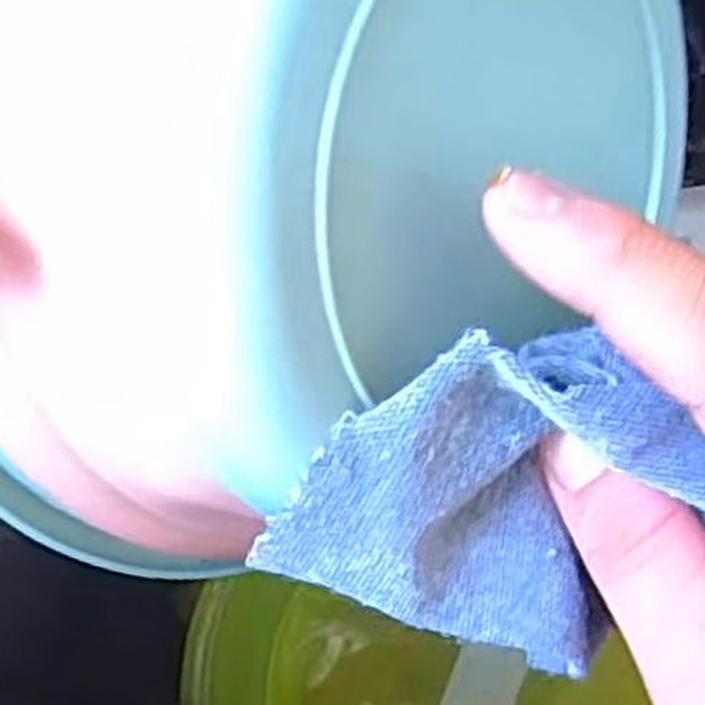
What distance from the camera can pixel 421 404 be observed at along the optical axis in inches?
6.91

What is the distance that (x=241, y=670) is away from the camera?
645 millimetres

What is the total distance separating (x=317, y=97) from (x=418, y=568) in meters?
0.082

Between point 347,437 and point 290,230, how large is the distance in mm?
36

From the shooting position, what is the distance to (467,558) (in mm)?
194

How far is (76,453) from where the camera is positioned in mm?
200

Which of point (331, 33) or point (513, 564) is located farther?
point (513, 564)

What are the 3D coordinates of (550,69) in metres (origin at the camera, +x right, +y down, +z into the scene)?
(0.038, -0.053, 0.203)

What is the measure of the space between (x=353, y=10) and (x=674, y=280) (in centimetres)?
6.2

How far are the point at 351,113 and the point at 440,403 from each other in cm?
4.8

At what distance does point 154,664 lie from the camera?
574 millimetres

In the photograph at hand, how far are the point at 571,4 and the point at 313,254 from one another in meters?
0.077

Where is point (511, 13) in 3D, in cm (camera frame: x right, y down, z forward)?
(2.8, -5.9, 19.0)

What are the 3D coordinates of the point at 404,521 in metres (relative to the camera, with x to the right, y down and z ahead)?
(0.009, 0.030, 0.181)

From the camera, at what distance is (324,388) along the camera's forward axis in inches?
6.89

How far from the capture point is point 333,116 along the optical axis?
16.5cm

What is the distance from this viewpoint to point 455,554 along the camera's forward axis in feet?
0.634

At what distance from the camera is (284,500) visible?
182 mm
